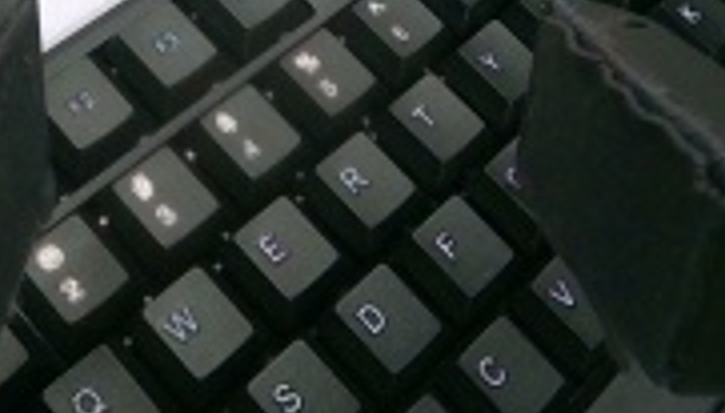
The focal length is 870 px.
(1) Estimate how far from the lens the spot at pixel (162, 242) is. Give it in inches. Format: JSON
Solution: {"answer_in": 5.3}
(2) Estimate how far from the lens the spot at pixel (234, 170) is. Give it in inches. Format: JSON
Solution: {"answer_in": 5.7}
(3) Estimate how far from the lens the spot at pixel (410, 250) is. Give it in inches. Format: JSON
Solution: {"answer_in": 5.8}
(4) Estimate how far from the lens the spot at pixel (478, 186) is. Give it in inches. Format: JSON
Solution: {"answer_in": 6.1}
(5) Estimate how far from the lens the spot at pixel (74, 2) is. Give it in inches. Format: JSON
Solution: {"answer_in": 6.7}
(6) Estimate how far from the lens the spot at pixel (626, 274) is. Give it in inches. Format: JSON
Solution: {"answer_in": 3.7}
